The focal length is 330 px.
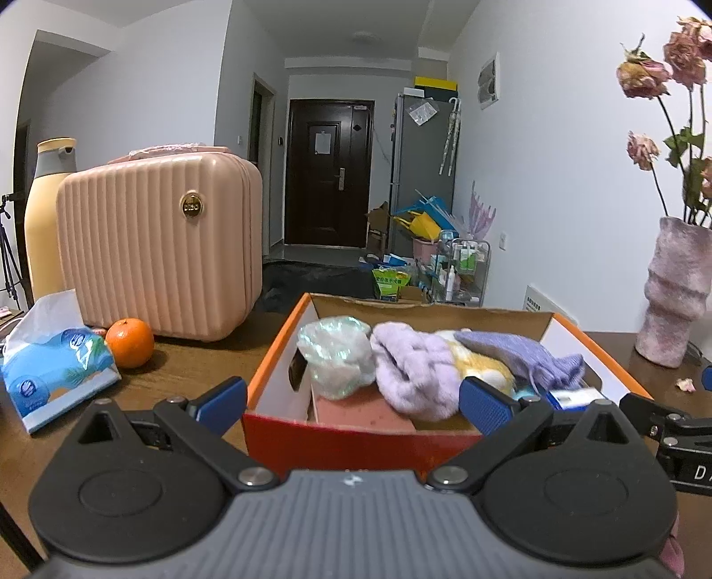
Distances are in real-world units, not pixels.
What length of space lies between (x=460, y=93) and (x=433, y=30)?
2.602 ft

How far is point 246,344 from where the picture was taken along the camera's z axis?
16.52 inches

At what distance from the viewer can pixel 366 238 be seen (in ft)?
15.62

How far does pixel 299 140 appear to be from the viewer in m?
4.30

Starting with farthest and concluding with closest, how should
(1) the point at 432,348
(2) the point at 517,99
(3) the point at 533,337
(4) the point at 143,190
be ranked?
(2) the point at 517,99 > (3) the point at 533,337 > (4) the point at 143,190 > (1) the point at 432,348

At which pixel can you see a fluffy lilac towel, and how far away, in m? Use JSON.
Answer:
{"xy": [411, 368], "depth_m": 0.237}

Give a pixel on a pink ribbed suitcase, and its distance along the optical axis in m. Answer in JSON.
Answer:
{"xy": [159, 245], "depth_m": 0.344}

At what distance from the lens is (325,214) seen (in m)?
4.66

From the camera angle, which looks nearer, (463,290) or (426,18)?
(463,290)

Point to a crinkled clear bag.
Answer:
[335, 351]

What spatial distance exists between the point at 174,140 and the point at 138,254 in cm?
257.1

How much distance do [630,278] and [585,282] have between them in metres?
0.24

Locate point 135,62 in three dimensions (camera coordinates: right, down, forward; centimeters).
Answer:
(-199.5, -214.0, 195.4)

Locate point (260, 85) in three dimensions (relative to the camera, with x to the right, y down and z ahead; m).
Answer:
(-1.033, -2.333, 3.023)

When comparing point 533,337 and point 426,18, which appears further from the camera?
point 426,18

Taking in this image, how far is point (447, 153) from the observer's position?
2.68 meters

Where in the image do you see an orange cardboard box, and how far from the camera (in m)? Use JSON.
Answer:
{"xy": [271, 356], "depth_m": 0.253}

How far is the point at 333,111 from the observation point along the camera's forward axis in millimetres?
4146

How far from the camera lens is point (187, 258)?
350mm

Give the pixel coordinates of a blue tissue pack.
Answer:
(53,360)

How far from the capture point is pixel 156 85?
205.4cm

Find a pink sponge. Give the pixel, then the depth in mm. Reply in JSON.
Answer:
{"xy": [361, 407], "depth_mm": 259}

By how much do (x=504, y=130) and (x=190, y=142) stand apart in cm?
230.6
